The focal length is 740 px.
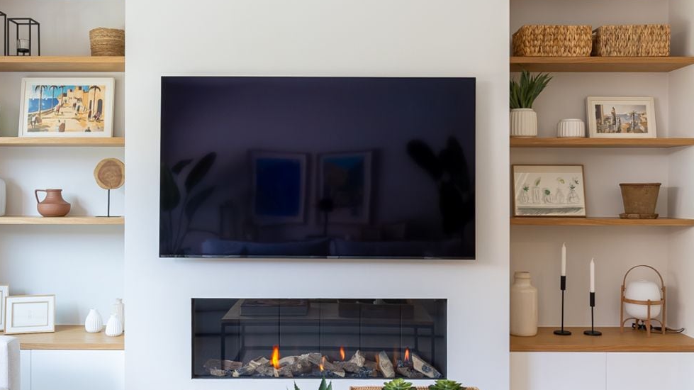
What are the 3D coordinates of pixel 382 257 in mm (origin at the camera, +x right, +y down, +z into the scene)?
(150, 284, 3371)

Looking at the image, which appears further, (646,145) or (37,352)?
(646,145)

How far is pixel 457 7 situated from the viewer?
3494mm

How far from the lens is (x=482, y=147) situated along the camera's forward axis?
350cm

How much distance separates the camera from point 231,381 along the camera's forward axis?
11.0 feet

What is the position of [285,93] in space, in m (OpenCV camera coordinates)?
(-0.28, -0.45, 3.33)

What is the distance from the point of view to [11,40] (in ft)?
12.4

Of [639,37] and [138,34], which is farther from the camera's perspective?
[639,37]

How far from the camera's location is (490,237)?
3.52 metres

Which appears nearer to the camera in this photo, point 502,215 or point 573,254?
point 502,215

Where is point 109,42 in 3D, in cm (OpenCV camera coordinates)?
(-118, -76, 358)

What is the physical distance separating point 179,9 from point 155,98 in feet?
1.36

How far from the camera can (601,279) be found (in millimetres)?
4170

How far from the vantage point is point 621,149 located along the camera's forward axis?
4174 mm

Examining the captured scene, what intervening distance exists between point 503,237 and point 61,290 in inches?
89.5

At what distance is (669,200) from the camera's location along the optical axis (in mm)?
4181

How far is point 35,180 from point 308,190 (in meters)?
1.56

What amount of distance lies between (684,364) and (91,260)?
2.97 m

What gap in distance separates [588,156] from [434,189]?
46.1 inches

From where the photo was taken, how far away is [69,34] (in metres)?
3.83

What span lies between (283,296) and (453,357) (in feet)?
2.74
